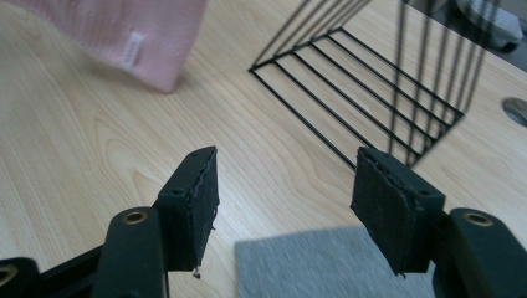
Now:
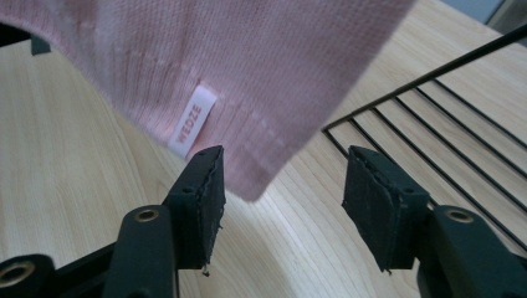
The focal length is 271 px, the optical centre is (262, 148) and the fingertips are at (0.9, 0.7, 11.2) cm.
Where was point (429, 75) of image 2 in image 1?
[335, 23]
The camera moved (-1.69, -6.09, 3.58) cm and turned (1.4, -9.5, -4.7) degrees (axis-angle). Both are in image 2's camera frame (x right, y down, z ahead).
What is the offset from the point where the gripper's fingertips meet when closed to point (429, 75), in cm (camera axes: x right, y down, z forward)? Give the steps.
Match in image 1: (335, 23)
Lens distortion: small
Without the rotation = (335, 23) rotated by (-1.4, 9.5, 4.7) degrees = (395, 32)
Shift in y = 32 − 75 = -43 px
Pixels from centre = 32 − 148 = -116 px
Depth = (focal length × move down − pixels from centre × move ahead) / shift = (271 × (-6.09) − (-116) × 3.58) / (-43) = (-1650.39 − (-415.28)) / (-43) = -1235.11 / (-43) = 28.7 cm
Right of the camera ≈ 17.8 cm
Down from the camera ≈ -7.9 cm
Offset = (right, down, depth) − fingertips = (17.8, -7.9, 28.7) − (0.9, 0.7, 11.2) = (16.9, -8.6, 17.5) cm
Between the fingers? no
